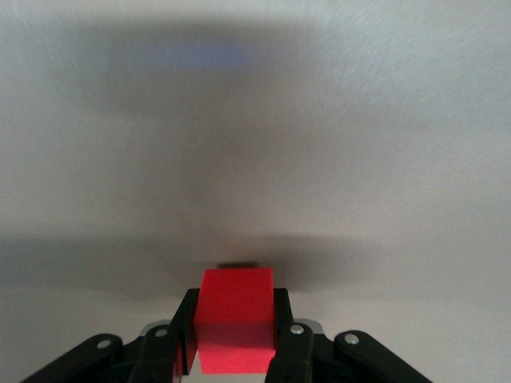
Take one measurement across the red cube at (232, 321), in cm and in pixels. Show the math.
Real size ≈ 3.4 cm
Endpoints: (193, 322), (274, 320)
Apparent size = √((274 − 193)² + (322 − 320)²) = 81 px
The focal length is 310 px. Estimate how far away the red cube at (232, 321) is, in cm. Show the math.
Depth = focal length × real size / apparent size = 310 × 3.4 / 81 = 13.0 cm
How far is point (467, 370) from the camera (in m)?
0.191
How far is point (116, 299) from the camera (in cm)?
17.4
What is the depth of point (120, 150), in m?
0.139
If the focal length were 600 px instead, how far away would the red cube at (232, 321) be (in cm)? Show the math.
Depth = focal length × real size / apparent size = 600 × 3.4 / 81 = 25.2 cm
